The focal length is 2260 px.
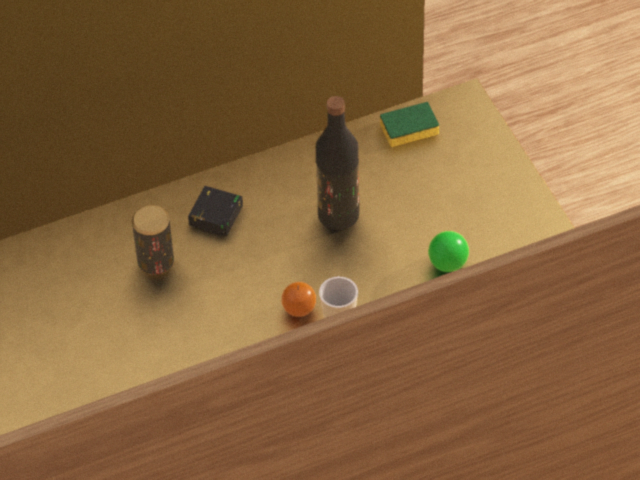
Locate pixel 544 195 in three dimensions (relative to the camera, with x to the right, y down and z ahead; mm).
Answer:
(410, -81, 4120)

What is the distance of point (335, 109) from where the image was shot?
3.860 metres

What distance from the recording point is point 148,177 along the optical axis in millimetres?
4533

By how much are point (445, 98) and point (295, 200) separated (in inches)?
14.74

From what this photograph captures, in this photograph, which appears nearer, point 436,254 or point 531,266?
point 531,266

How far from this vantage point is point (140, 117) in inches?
172.87

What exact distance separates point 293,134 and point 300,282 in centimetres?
73.6

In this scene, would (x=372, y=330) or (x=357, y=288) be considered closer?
(x=372, y=330)

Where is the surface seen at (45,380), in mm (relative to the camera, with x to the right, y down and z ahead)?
(-473, 242, 3886)

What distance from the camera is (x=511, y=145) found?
13.770ft

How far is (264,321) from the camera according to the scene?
3.955 meters

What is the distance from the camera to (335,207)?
403.0cm

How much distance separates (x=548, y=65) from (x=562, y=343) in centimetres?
177.9

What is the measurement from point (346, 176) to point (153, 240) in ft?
1.170

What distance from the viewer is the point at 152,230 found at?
3932mm

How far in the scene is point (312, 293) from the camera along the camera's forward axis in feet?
12.905

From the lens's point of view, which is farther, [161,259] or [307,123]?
[307,123]

